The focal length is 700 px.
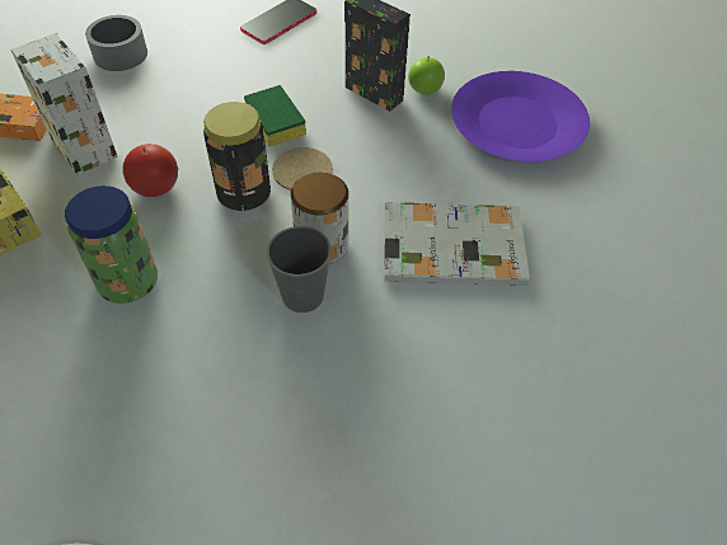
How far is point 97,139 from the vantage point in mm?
1023

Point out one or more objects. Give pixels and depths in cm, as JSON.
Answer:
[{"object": "jar", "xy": [111, 243], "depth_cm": 80.7}, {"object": "box", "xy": [375, 50], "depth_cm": 107.5}, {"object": "plate", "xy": [520, 116], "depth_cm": 113.6}]

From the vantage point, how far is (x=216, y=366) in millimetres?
850

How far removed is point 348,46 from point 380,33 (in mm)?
79

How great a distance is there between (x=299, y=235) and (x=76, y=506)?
1.301 feet

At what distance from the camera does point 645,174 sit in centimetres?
106.6

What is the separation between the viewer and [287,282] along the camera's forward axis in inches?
32.91

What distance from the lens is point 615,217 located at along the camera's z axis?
1011 millimetres

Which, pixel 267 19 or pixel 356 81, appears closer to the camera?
pixel 356 81

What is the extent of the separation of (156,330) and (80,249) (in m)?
0.138

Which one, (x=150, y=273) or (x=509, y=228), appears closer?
(x=150, y=273)

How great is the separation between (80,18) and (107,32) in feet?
0.361

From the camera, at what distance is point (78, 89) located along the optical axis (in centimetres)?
95.1

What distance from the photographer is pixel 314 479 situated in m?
0.766

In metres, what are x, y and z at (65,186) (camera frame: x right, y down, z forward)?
(-0.442, -0.128, 1.029)

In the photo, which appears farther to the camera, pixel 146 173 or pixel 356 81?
pixel 356 81

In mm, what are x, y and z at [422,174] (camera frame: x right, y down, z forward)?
(89, -148, 1057)

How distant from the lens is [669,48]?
1261 mm
